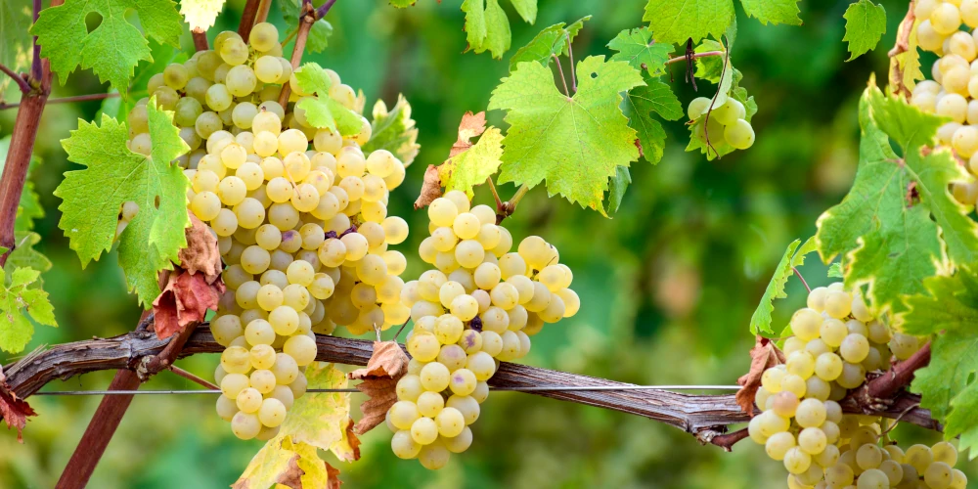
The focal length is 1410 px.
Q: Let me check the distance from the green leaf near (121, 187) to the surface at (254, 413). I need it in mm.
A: 130
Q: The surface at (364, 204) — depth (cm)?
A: 73.3
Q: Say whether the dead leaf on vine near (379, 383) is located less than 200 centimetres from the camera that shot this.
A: yep
